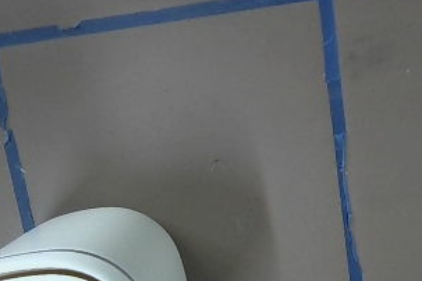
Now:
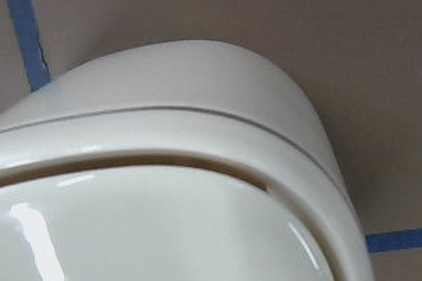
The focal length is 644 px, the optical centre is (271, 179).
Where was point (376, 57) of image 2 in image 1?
[213, 215]
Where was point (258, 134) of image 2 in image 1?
[99, 262]
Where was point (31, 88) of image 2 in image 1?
[23, 231]
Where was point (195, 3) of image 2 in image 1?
[112, 186]
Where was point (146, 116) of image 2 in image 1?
[54, 254]
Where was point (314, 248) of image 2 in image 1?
out of view
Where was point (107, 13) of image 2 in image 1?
[66, 191]
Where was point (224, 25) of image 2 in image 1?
[129, 197]
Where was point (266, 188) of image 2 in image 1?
out of view
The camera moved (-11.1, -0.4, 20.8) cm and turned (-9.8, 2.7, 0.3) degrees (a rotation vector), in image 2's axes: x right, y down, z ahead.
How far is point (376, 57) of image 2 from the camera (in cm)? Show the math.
Match in image 1: (213, 215)
Lens distortion: small
Without the rotation = (213, 215) rotated by (9.8, -2.7, -0.3) degrees = (182, 105)
Parallax in x = 182 - 376 = -194 px
Pixels from centre = 182 - 271 = -89 px
Depth = (focal length * move right - pixels from centre * move ahead) / parallax = (644 * (-11.1) - (-89) * 20.8) / (-194) = (-7148.4 - (-1851.2)) / (-194) = -5297.2 / (-194) = 27.3 cm
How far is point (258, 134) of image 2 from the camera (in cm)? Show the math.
Match in image 1: (99, 262)
Lens distortion: small
Without the rotation = (99, 262) rotated by (9.8, -2.7, -0.3) degrees = (68, 153)
Parallax in x = 68 - 258 = -190 px
Pixels from centre = 68 - 271 = -203 px
Depth = (focal length * move right - pixels from centre * move ahead) / parallax = (644 * (-11.1) - (-203) * 20.8) / (-190) = (-7148.4 - (-4222.4)) / (-190) = -2926 / (-190) = 15.4 cm
